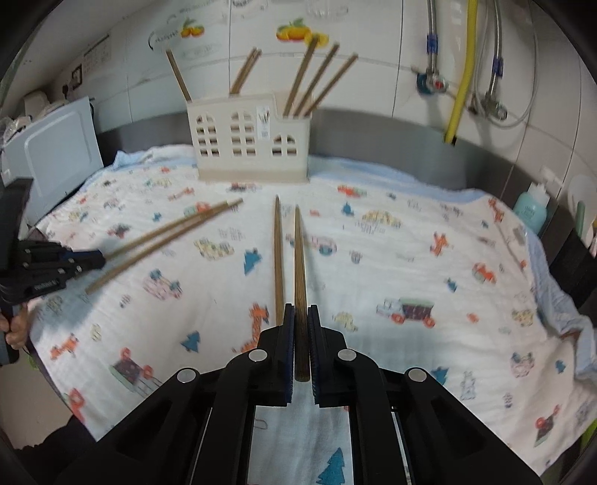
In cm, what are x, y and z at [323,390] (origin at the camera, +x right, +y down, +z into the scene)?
(0.8, 4.2, 6.2)

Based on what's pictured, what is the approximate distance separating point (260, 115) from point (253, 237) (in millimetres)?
177

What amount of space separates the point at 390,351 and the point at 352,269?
91 millimetres

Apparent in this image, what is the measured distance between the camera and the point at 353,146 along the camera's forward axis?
39.6cm

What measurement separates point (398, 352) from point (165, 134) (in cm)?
61.3

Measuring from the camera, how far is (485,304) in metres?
0.184

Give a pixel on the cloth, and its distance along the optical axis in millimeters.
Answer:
[410,261], 231 millimeters

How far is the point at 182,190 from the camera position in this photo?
337 millimetres

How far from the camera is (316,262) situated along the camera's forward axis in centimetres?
22.7

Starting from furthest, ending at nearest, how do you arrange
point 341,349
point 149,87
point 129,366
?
point 149,87
point 129,366
point 341,349

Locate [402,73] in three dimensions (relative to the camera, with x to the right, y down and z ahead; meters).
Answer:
(0.193, -0.332, 0.291)

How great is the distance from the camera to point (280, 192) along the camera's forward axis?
0.328 metres

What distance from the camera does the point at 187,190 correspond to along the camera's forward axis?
1.101 ft

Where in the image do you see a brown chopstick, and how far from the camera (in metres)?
(299, 261), 0.193 metres

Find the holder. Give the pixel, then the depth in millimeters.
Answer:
(250, 144), 309 millimeters

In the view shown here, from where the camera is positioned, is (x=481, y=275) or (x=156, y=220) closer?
(x=481, y=275)

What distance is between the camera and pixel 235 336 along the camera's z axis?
0.166 metres

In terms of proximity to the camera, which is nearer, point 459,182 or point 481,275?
point 481,275

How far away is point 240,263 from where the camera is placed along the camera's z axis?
0.723 ft

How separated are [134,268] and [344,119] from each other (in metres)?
0.407
